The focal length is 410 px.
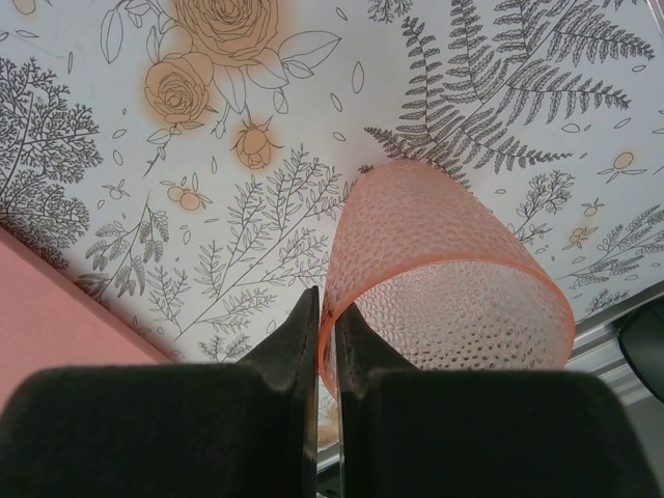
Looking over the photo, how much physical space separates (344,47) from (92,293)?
19.5cm

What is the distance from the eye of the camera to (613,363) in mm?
273

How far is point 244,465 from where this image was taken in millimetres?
34

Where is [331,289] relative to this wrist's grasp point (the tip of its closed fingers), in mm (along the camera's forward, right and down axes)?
(-22, 1, -6)

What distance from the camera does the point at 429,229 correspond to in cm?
12.1

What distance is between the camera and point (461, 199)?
0.476 ft

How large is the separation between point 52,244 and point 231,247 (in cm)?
9.7

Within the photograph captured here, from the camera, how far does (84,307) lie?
239 mm

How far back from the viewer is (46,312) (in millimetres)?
241

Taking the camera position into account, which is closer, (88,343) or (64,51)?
(64,51)

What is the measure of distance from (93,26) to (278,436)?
178 millimetres

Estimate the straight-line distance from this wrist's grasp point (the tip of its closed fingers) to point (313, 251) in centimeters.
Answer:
7.4

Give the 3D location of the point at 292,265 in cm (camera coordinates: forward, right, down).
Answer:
(22.5, -2.3, 1.0)

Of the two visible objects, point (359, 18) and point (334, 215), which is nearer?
point (359, 18)

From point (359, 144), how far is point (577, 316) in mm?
175

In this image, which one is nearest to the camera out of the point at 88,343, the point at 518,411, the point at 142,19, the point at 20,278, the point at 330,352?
the point at 518,411

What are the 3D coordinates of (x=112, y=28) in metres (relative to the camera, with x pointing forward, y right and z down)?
(0.160, -0.088, -0.087)

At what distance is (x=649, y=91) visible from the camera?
0.174m

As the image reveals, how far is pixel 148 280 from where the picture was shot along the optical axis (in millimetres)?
232

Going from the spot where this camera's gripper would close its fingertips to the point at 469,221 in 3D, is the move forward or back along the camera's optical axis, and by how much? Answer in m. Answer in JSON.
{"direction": "back", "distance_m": 0.023}

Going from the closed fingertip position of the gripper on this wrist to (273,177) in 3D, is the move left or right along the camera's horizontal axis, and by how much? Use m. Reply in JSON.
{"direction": "left", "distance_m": 0.027}

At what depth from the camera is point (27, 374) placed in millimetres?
273

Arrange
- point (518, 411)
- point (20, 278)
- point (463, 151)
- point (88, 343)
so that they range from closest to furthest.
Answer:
point (518, 411), point (463, 151), point (20, 278), point (88, 343)

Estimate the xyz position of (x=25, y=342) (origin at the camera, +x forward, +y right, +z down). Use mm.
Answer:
(256, -195, 61)

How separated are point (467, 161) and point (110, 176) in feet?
0.561

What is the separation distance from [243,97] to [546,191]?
15.1 cm

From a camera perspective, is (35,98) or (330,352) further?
(35,98)
